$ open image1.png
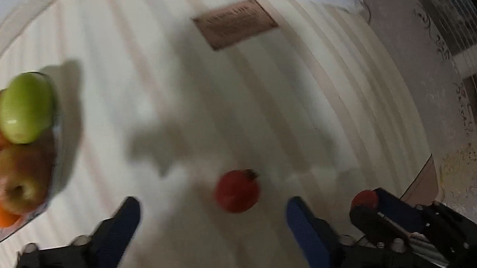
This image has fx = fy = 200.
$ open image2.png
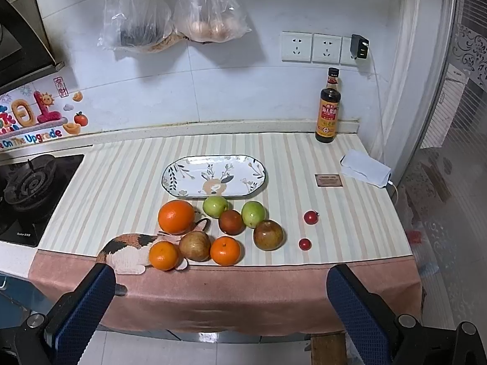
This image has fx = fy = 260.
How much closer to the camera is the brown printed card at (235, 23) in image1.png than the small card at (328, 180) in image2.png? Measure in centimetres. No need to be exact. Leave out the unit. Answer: 51
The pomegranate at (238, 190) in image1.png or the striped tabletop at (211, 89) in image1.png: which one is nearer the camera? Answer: pomegranate
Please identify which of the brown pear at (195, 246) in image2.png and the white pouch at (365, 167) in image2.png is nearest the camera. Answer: brown pear
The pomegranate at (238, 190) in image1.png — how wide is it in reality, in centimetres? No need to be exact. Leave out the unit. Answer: 3
